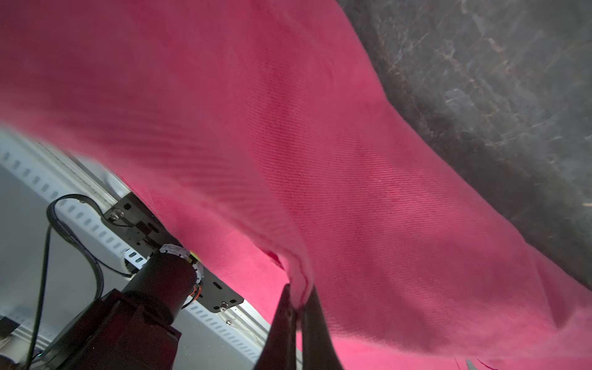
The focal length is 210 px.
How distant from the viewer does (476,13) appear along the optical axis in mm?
90

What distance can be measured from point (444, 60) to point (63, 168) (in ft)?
0.96

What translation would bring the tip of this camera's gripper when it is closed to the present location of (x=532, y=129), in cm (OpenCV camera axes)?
(12.4, -7.5, 1.5)

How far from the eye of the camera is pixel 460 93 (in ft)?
0.36

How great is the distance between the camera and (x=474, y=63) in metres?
0.10

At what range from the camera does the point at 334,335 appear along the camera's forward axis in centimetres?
7.3

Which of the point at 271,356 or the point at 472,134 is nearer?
the point at 271,356

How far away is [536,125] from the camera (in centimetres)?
10.8

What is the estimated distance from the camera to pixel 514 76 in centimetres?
10.0

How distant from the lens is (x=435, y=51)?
103mm

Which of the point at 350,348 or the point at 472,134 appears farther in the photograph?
the point at 472,134

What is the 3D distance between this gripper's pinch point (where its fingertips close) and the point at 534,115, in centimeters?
14.6

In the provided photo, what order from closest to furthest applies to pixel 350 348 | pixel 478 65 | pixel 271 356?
1. pixel 271 356
2. pixel 350 348
3. pixel 478 65

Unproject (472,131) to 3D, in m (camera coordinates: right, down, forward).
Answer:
(0.099, -0.026, 0.119)

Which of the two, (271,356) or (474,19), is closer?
(271,356)

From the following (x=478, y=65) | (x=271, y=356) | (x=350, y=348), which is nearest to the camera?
(x=271, y=356)

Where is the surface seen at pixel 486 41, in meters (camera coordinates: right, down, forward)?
(0.086, -0.059, 0.095)

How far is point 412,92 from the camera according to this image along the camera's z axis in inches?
4.63

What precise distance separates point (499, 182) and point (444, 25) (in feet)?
0.31

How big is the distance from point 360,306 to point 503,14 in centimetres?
12.7

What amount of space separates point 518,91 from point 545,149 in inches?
1.50

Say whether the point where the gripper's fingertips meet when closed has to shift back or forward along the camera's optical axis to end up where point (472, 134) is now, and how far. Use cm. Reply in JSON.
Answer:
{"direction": "forward", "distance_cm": 2.4}

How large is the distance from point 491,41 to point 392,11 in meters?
0.05

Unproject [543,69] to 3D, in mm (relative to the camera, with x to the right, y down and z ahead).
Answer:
(112, -47, 94)

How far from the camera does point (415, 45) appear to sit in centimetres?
10.3
